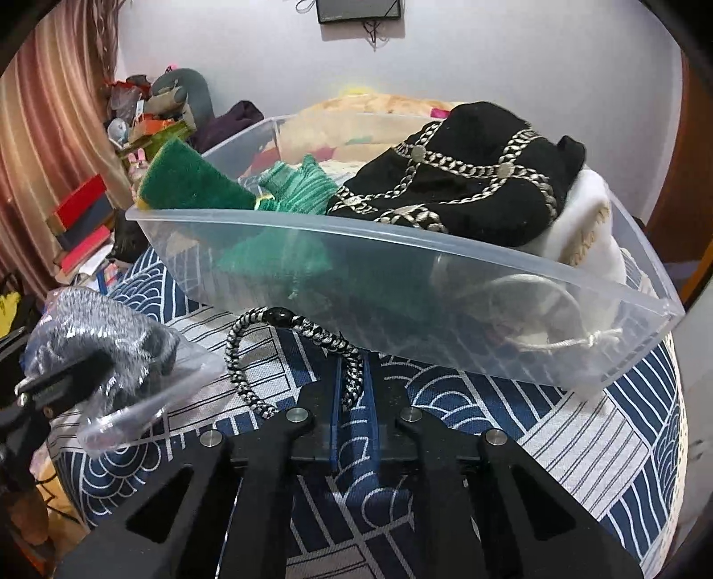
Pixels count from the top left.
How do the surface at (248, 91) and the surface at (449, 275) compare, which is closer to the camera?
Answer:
surface at (449, 275)
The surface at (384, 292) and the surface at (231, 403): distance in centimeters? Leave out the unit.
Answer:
8.6
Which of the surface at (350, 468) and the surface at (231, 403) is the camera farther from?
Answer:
surface at (231, 403)
